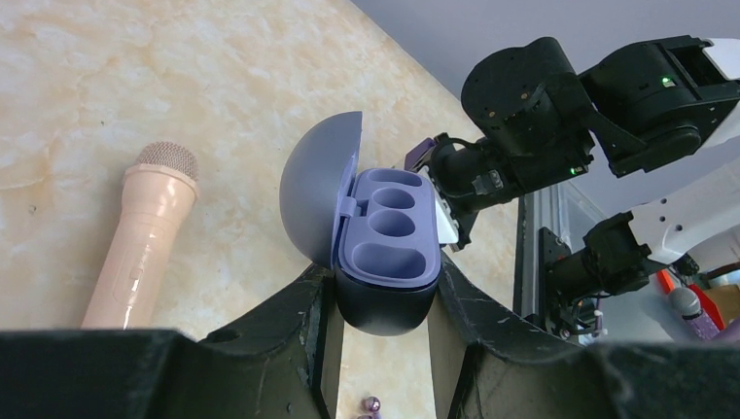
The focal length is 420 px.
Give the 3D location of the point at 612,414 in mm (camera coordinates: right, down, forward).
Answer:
(20, 17, 34)

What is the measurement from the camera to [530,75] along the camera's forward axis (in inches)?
10.22

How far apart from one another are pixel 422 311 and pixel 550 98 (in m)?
0.208

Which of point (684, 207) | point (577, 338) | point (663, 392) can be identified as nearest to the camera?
point (663, 392)

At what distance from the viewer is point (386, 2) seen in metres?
0.720

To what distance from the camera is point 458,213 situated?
35.6 centimetres

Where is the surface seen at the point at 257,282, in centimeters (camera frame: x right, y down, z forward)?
(-9.0, 5.8, 34.0)

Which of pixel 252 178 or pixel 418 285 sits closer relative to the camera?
pixel 418 285

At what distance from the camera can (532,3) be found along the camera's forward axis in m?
0.658

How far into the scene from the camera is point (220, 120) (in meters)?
0.398

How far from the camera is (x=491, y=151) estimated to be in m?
0.333

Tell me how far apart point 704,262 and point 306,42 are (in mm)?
1066

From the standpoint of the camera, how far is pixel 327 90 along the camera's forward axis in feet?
1.702

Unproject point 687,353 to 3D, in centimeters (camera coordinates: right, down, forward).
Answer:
(2.6, 1.2, 3.3)

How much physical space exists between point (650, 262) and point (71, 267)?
56.4 centimetres

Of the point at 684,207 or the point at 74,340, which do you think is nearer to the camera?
the point at 74,340

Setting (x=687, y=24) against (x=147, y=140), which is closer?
(x=147, y=140)

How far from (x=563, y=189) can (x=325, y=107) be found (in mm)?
535

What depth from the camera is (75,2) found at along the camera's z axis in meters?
0.367

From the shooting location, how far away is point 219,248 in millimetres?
335

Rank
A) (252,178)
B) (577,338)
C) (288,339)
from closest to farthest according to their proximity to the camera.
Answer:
(288,339)
(252,178)
(577,338)

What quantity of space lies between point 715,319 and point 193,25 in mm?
1087

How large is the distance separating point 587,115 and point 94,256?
334mm
